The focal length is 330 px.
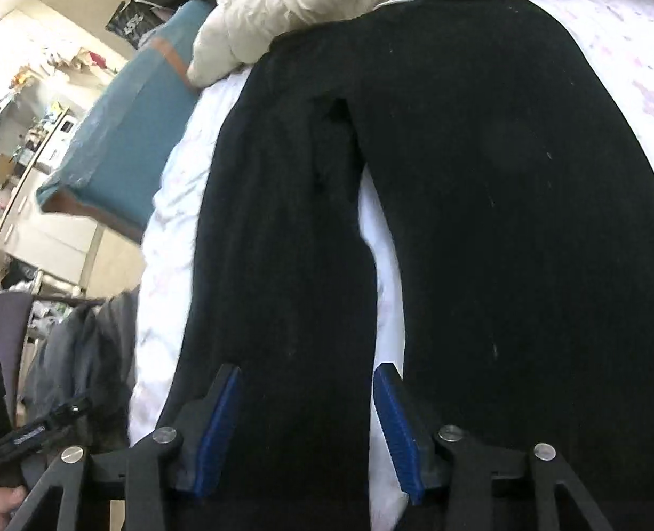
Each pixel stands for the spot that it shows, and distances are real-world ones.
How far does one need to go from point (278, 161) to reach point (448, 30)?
0.268 metres

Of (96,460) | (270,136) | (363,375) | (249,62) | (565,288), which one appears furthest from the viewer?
(249,62)

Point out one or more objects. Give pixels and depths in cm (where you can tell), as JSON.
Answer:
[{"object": "pants", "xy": [481, 200], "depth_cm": 21.0}, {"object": "bunched quilt", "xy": [300, 3]}]

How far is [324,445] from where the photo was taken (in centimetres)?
20.1

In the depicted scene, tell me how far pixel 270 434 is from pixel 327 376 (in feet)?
0.218

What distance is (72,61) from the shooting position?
171.4 centimetres

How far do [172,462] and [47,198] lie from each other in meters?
0.473

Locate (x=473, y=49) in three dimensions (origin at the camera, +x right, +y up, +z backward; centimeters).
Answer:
(15.7, 23.1, -26.6)

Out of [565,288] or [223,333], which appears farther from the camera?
[223,333]

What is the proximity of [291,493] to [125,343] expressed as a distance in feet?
1.087

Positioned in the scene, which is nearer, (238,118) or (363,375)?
(363,375)

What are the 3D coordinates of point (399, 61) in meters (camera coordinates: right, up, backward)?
(0.086, 0.236, -0.318)

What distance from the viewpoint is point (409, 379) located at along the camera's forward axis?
0.630 ft

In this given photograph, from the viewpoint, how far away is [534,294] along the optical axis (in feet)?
0.559

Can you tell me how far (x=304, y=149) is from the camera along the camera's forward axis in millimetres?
326

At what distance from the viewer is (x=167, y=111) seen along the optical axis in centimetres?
55.9

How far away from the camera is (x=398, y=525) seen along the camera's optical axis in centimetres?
15.6

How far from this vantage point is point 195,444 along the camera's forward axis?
7.2 centimetres
